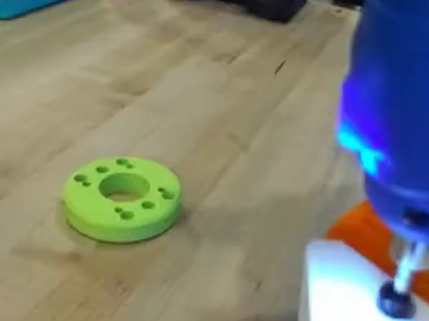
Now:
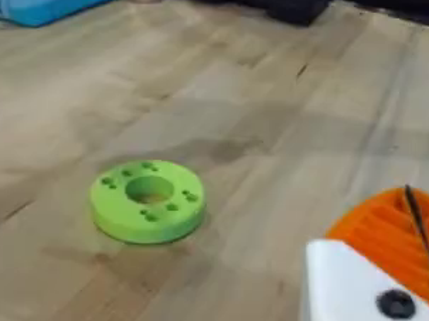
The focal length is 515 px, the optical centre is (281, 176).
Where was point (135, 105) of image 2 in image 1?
[109, 100]
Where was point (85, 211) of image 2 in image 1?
[57, 209]
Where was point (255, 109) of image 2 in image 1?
[233, 106]
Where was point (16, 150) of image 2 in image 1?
out of view
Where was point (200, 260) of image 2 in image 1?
[176, 259]
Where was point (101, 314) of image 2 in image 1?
[73, 315]
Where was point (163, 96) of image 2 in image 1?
[139, 92]
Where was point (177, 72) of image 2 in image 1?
[153, 68]
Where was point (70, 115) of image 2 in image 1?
[41, 110]
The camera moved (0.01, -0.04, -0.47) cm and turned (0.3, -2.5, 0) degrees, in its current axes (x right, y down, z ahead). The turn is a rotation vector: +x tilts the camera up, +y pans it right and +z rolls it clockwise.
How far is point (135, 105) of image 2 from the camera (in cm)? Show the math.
Same point in image 1: (109, 100)
Lens distortion: small
Corrected for the turn = (109, 100) rotated by (-0.3, 2.5, 0) degrees = (134, 104)
Parallax in x = 134 − 135 = -1 px, too small to triangulate
Depth ≈ 56.4 cm
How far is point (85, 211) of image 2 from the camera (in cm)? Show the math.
Same point in image 1: (57, 209)
Lens distortion: small
Corrected for the turn = (57, 209) rotated by (-0.3, 2.5, 0) degrees = (83, 211)
Parallax in x = 83 − 85 = -2 px, too small to triangulate
Depth ≈ 41.5 cm
